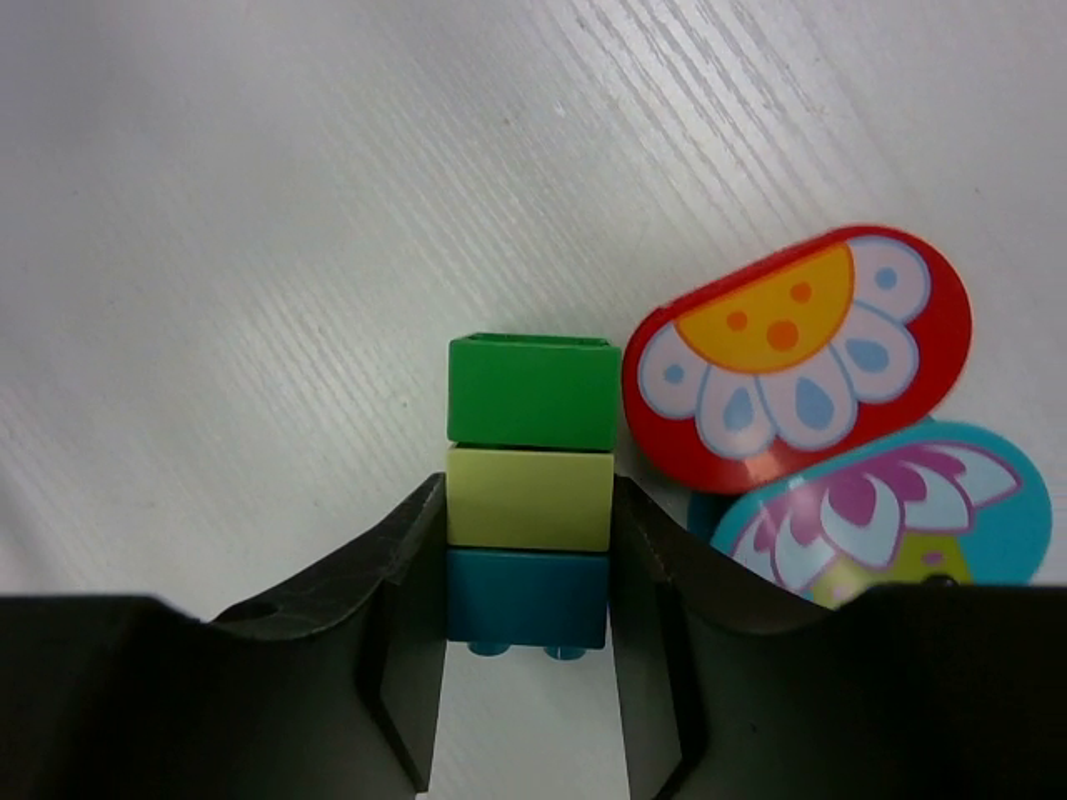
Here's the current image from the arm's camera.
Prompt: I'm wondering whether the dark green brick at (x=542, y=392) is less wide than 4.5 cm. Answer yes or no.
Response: yes

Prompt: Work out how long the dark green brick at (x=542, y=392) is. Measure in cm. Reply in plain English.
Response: The span of the dark green brick at (x=542, y=392) along its longest direction is 3 cm.

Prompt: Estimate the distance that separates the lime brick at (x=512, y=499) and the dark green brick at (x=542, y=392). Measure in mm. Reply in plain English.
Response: The distance separating the lime brick at (x=512, y=499) and the dark green brick at (x=542, y=392) is roughly 21 mm.

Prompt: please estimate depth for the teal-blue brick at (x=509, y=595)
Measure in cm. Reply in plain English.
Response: Seen from the camera, the teal-blue brick at (x=509, y=595) lies at a depth of 13 cm.

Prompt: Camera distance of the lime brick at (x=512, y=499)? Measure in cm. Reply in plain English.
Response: The lime brick at (x=512, y=499) sits 12 cm from the camera.

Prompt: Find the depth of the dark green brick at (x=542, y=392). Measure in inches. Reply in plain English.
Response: Looking through the camera, the dark green brick at (x=542, y=392) is about 5 in away.

